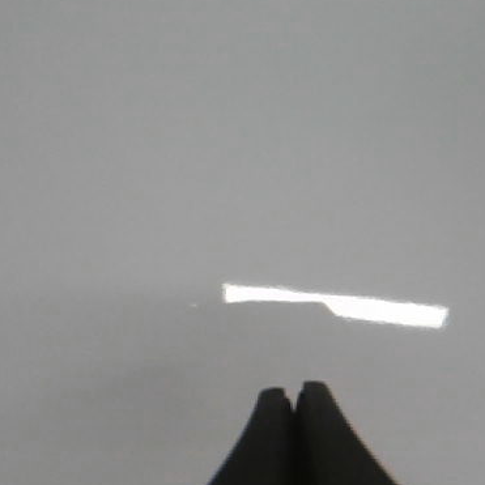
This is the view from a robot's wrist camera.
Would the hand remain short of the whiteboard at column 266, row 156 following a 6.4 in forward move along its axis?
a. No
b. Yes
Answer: a. No
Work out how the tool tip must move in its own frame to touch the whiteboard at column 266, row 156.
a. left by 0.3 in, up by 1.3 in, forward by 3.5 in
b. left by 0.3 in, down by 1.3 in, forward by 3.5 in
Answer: a. left by 0.3 in, up by 1.3 in, forward by 3.5 in
